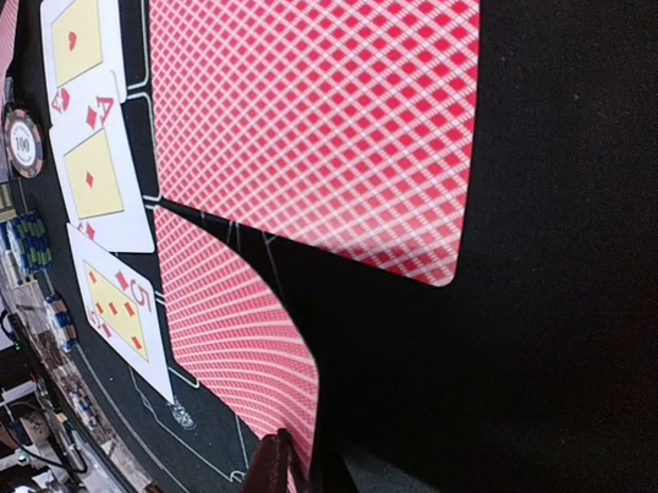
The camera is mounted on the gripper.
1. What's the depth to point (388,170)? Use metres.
Around 0.071 metres.
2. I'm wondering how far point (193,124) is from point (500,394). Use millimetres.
My estimate is 92 millimetres.
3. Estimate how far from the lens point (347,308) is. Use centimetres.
8.6 centimetres from the camera.
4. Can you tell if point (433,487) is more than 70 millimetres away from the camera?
yes
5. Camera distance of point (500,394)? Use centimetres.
Maybe 7.0 centimetres.
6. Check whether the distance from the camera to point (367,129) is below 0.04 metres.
no
